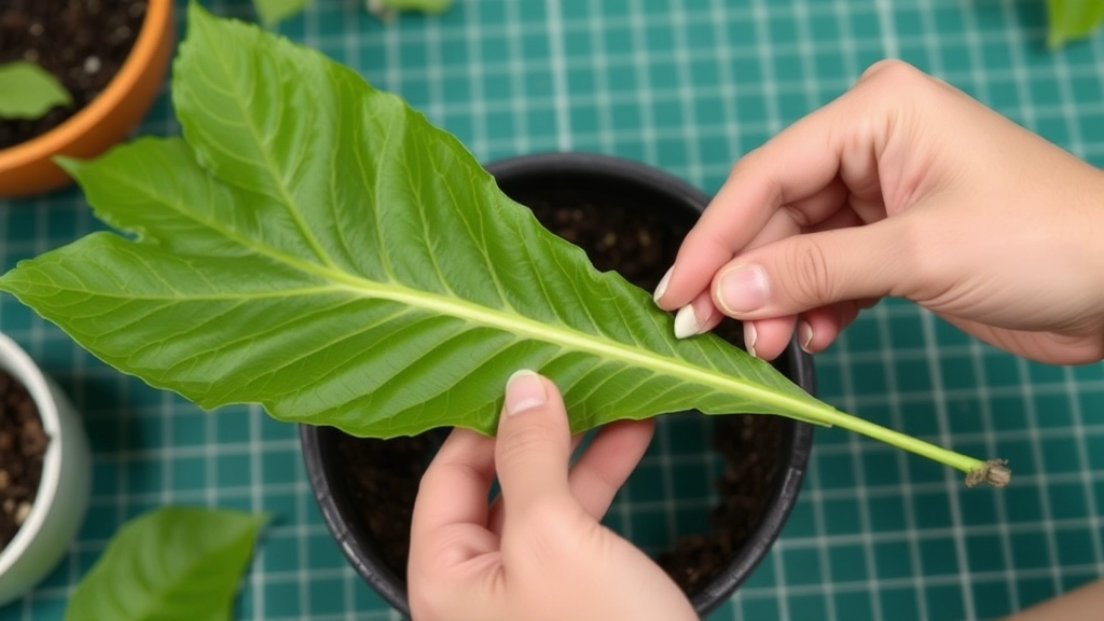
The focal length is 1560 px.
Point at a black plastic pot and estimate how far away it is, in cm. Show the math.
Position in the image: (675, 211)
Edges: (343, 551), (705, 203)
Size in pixels = √((705 − 343)² + (551 − 203)²) = 502 px
Actual size ≈ 15.5 cm
Depth = focal length × actual size / size in pixels = 1560 × 15.5 / 502 = 48.2 cm
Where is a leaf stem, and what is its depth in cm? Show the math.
Position in the image: (922, 449)
Edges: (816, 411), (1008, 480)
Size in pixels = √((1008 − 816)² + (480 − 411)²) = 204 px
Actual size ≈ 5.8 cm
Depth = focal length × actual size / size in pixels = 1560 × 5.8 / 204 = 44.4 cm
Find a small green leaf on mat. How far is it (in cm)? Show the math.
Position in the image: (169, 567)
Edges: (65, 611), (266, 521)
Size in pixels = √((266 − 65)² + (611 − 521)²) = 220 px
Actual size ≈ 7.5 cm
Depth = focal length × actual size / size in pixels = 1560 × 7.5 / 220 = 53.2 cm
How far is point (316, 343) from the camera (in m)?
0.446
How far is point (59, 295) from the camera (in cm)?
42.7
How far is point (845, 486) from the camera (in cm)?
57.6
